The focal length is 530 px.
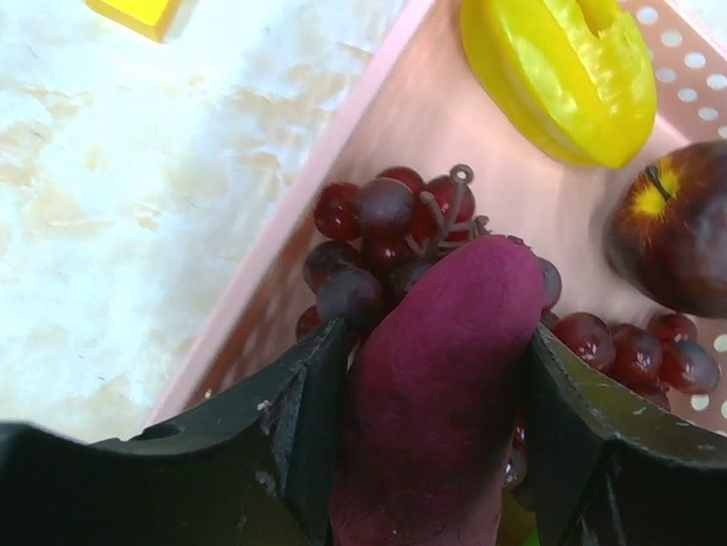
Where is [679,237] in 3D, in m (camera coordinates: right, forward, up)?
(0.116, 0.179, 0.013)

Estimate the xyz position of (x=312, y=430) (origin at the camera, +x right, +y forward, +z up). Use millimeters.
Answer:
(-9, 98, -29)

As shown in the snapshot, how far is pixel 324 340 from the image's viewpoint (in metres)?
0.123

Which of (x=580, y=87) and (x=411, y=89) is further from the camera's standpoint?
(x=411, y=89)

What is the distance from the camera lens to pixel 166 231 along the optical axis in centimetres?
19.3

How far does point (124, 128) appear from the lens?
19.1 cm

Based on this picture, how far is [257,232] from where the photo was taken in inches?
7.89

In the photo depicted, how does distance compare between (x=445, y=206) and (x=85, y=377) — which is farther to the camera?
(x=85, y=377)

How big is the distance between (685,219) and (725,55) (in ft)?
0.252

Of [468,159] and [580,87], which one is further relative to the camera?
[468,159]

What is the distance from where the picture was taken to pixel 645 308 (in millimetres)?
238

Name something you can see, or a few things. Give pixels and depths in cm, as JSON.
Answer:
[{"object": "magenta sweet potato", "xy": [440, 388], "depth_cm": 11.2}, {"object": "pink basket", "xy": [270, 255], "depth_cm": 11.8}, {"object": "yellow fruit", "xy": [561, 61], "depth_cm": 17.7}]

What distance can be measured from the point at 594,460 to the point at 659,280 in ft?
0.511

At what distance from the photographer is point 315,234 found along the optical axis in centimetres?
19.7

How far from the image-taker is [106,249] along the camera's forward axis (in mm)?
189

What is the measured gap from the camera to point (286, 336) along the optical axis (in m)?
0.198

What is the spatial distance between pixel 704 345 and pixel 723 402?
0.032m

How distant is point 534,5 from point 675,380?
0.493 ft
